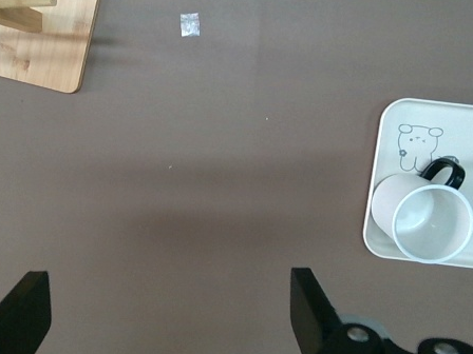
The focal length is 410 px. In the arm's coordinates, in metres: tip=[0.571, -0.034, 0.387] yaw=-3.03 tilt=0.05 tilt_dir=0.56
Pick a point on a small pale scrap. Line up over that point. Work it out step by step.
Small pale scrap: pixel (189, 19)
Where the gripper would land: (204, 138)
Gap right in the picture ≈ -0.016 m
Gap up in the picture ≈ 0.160 m
Picture right, in the arm's axes = (cos(yaw), sin(yaw)) = (cos(-3.03), sin(-3.03)) = (-0.994, -0.111)
Picture up, in the arm's axes = (-sin(yaw), cos(yaw)) = (0.111, -0.994)
Move = gap right · picture right + gap up · picture up = -0.016 · (-0.994, -0.111) + 0.160 · (0.111, -0.994) = (0.034, -0.157) m
New position = tip + move = (0.571, -0.034) + (0.034, -0.157) = (0.605, -0.191) m
Length of the move = √(0.034² + (-0.157)²) = 0.161 m
Lined up already (within 0.02 m)? 0.161 ≥ 0.02, so no
